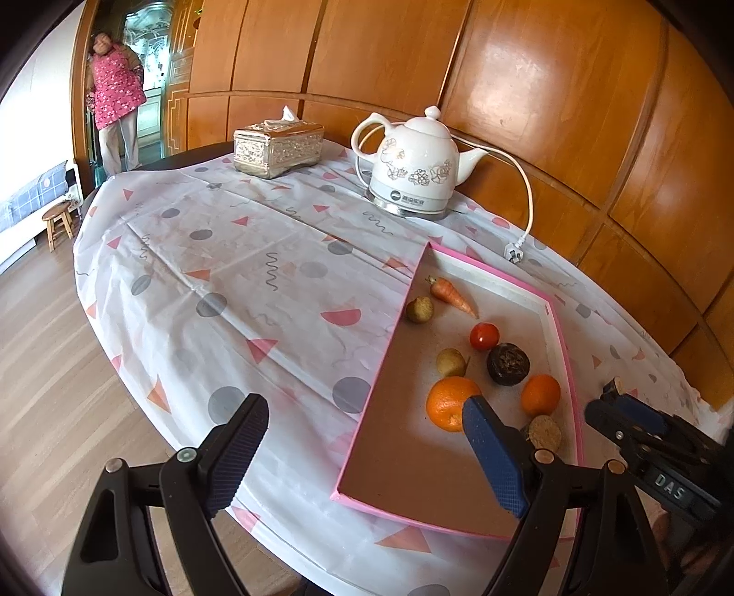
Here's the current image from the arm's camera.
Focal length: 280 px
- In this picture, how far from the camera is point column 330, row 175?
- The depth of point column 330, row 175 is 51.1 cm.
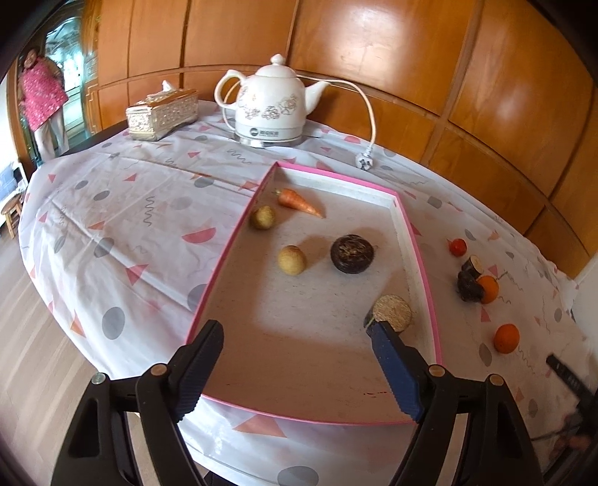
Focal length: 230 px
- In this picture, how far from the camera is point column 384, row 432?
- The depth of point column 384, row 432 is 13.0 cm.
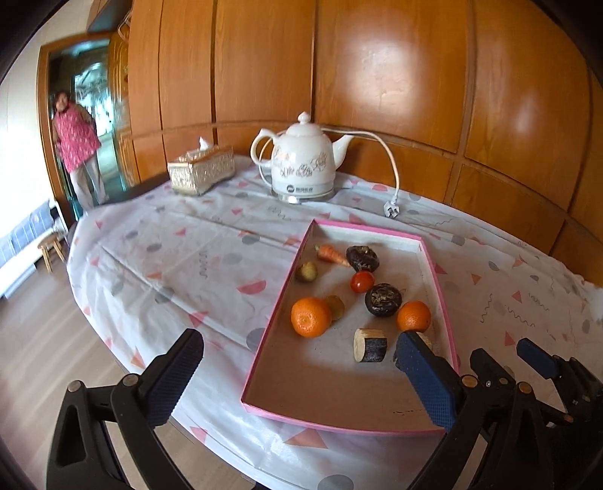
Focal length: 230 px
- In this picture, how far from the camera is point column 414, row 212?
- The depth of point column 414, row 212 is 48.0 cm.
